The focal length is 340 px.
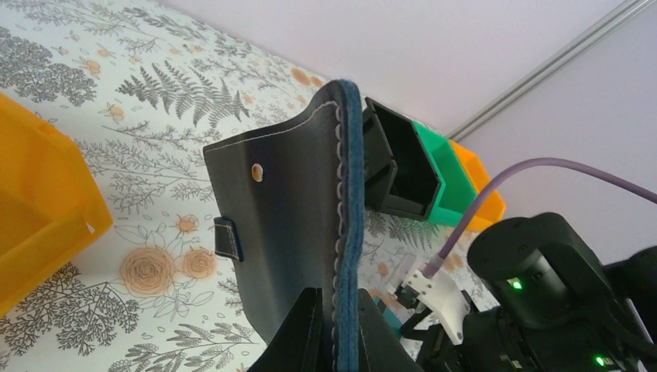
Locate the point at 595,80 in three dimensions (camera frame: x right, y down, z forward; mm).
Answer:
(599, -236, 747)

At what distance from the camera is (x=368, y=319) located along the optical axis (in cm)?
7.1

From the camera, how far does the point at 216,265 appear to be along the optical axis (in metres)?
0.304

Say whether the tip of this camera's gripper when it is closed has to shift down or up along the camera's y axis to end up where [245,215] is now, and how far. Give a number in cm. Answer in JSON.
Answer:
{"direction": "up", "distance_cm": 2.1}

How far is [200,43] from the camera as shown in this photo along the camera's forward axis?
1.534 ft

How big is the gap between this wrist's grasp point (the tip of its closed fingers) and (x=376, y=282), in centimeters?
35.1

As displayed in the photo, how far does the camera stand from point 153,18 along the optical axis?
434 millimetres

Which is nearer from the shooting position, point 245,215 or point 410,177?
point 245,215

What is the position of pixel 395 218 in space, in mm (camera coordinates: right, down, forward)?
(106, 54, 540)

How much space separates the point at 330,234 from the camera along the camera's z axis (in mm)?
68

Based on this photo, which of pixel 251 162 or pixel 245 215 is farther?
pixel 245 215

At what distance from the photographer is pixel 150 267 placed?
26.7cm

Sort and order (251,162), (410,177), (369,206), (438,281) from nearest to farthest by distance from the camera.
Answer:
1. (251,162)
2. (438,281)
3. (369,206)
4. (410,177)

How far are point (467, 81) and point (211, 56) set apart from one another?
60.0 cm

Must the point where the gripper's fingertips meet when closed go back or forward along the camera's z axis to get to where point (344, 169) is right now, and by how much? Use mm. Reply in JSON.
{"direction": "back", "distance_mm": 33}

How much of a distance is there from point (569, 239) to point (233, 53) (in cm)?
48.1

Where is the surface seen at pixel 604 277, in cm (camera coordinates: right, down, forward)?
(18.2, 6.1, 22.0)

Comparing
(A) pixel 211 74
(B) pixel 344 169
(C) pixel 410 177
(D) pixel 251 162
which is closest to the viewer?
(B) pixel 344 169

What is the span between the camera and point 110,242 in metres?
0.258

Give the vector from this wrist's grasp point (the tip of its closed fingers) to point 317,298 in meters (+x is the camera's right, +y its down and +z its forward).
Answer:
(-0.005, -0.006, -0.011)

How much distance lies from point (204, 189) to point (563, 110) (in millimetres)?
836

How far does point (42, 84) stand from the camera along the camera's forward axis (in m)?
0.293

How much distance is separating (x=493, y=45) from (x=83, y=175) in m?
0.781

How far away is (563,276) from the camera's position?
0.713 ft

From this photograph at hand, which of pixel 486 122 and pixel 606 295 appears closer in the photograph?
pixel 606 295

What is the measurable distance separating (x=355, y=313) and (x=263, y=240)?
0.250 feet

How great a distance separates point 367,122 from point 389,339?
475mm
